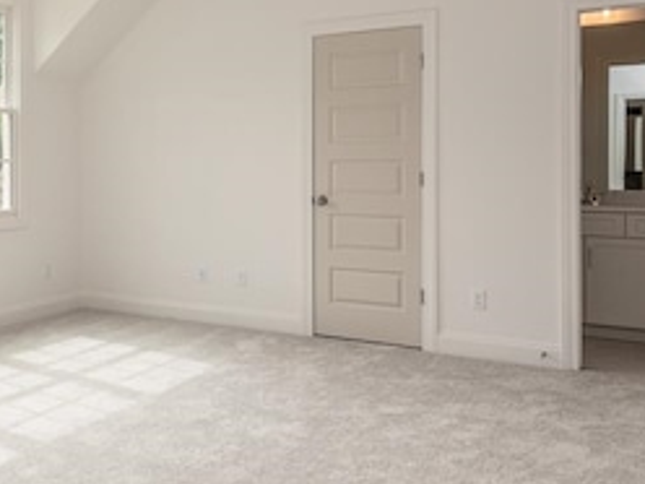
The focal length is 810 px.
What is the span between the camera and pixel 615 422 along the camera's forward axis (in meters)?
3.97

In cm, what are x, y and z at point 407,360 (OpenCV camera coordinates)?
(44, 67, 496)

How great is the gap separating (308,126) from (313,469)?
109 inches

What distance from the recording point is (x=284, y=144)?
18.0 ft

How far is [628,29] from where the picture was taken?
20.0 ft

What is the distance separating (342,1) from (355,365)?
2.29 m

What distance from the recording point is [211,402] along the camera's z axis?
3918 millimetres

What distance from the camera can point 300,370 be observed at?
4591mm

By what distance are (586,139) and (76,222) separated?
3.79 m

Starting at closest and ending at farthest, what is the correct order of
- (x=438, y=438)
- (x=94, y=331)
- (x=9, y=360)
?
(x=438, y=438) → (x=9, y=360) → (x=94, y=331)

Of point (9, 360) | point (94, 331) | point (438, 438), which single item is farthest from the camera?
point (94, 331)

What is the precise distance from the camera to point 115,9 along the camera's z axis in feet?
18.0

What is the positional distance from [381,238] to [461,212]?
0.52m

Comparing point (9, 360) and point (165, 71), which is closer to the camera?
point (9, 360)

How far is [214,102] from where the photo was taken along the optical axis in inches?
223

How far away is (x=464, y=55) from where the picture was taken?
5.00m

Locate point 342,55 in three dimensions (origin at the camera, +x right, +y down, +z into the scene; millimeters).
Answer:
(106, -1206, 5290)

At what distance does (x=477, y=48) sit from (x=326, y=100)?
0.97 m

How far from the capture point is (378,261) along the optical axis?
17.5ft

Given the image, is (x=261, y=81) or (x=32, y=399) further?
(x=261, y=81)

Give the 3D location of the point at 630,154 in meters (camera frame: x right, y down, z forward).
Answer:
(2.03, -0.62, 6.11)

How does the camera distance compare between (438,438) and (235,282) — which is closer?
(438,438)

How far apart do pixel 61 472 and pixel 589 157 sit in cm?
456
